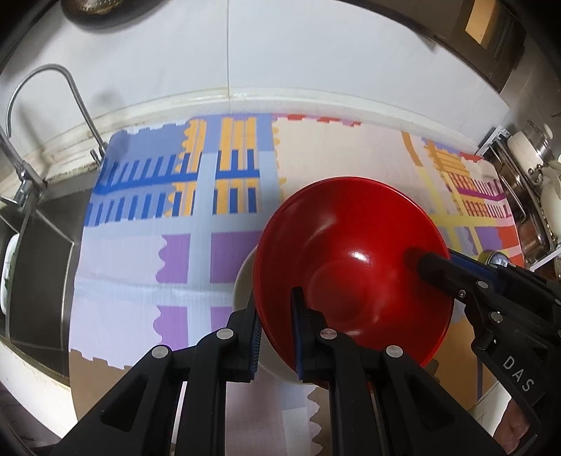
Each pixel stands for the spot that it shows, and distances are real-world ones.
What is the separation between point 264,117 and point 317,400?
0.419 metres

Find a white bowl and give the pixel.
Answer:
(242,284)

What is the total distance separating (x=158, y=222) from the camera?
0.797ft

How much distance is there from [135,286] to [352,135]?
0.413 meters

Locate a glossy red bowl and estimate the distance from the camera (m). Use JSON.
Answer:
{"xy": [351, 260], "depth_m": 0.153}

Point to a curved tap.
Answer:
(76, 93)

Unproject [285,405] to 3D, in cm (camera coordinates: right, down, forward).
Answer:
(0.8, 16.7, 16.8)

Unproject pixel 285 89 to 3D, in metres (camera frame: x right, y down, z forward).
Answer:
(0.013, -0.263, 0.315)

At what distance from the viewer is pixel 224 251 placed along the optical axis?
23.6 cm

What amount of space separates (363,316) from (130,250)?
263mm

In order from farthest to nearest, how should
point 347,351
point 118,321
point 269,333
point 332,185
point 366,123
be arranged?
1. point 366,123
2. point 118,321
3. point 332,185
4. point 269,333
5. point 347,351

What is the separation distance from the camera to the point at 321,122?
34.8cm

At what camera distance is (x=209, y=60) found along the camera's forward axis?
24.4cm

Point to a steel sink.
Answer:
(39, 267)

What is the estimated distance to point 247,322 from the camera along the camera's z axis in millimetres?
90

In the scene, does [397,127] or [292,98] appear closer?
[292,98]

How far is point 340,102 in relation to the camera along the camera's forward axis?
0.340 metres

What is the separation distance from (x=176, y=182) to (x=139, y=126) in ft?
0.581

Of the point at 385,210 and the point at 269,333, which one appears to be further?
the point at 385,210

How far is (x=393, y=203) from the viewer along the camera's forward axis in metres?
0.128

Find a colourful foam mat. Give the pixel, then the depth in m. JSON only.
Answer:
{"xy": [182, 196], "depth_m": 0.262}

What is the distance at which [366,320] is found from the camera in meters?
0.142
